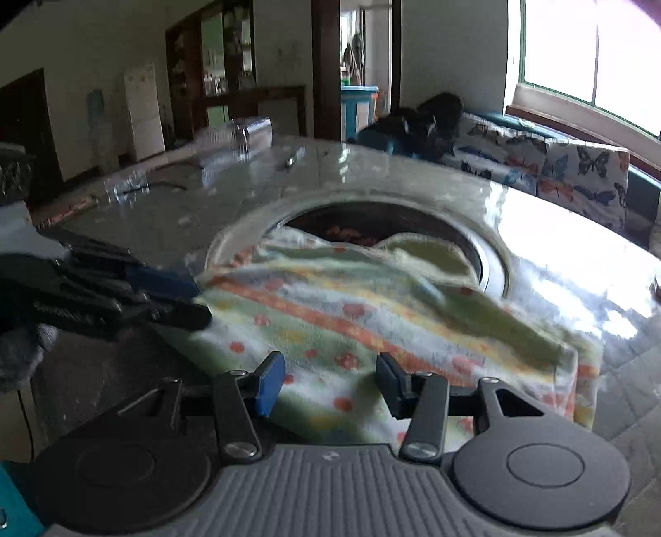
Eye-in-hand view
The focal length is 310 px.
**Which sits closer to the camera, the garment located at (351, 313) or point (173, 201), in this frame?**
The garment located at (351, 313), by the look of it.

**Estimate the camera's range to point (438, 82). (Unit: centimeters)**
Its depth is about 169.6 centimetres.

**Is point (193, 197) in excess of 30 centimetres from the lens? Reply YES or NO.**
YES

